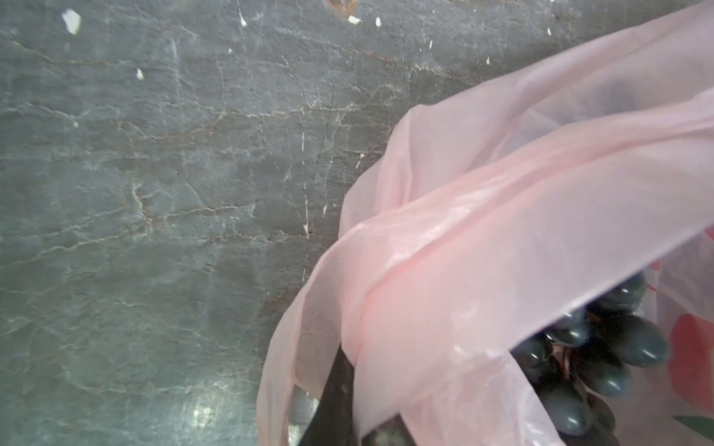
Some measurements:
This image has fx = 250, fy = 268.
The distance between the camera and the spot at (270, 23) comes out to 13.1 cm.
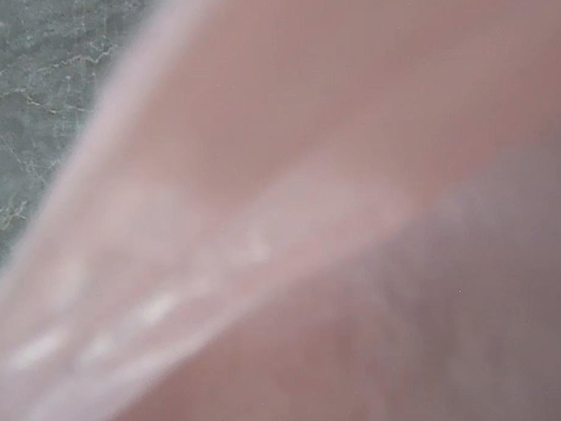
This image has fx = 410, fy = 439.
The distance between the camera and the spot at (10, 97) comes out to 19.7 cm.
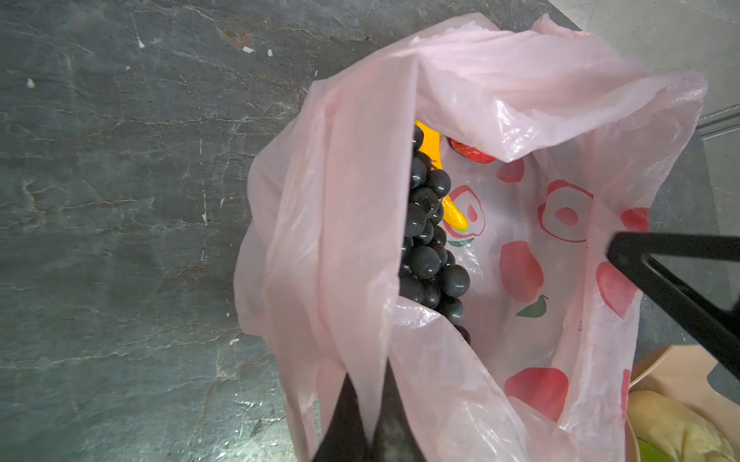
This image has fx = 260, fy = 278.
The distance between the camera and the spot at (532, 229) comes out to 25.9 cm.
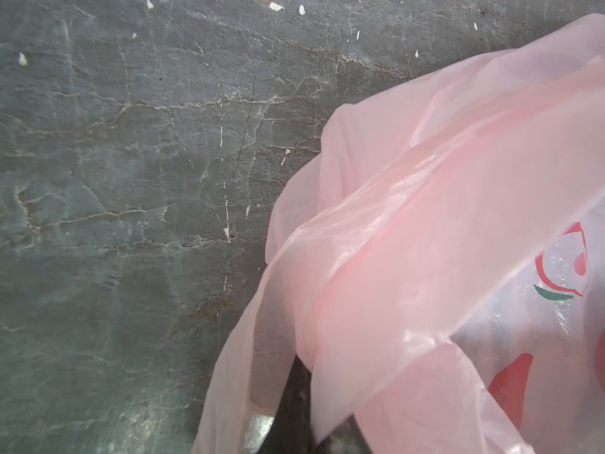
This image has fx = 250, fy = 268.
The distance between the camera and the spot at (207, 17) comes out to 12.2 cm.
